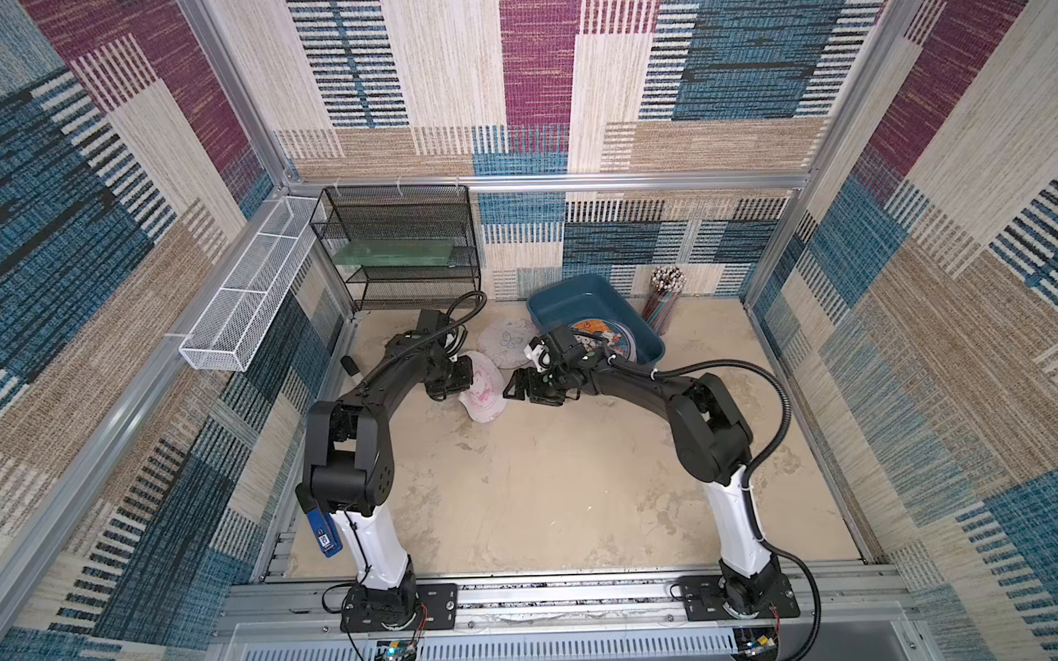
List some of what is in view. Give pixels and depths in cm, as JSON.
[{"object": "cup of colored pencils", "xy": [668, 281], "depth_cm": 102.4}, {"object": "green board on shelf", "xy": [360, 253], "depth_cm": 99.7}, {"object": "black wire shelf rack", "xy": [400, 250], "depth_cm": 99.2}]
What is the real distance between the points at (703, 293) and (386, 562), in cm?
109.1
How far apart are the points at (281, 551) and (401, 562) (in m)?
0.35
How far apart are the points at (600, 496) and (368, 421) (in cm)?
55.8
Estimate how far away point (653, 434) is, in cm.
96.4
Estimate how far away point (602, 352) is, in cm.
75.7
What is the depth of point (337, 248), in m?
1.10
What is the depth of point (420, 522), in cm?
85.1
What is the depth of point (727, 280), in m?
1.23
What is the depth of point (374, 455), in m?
0.50
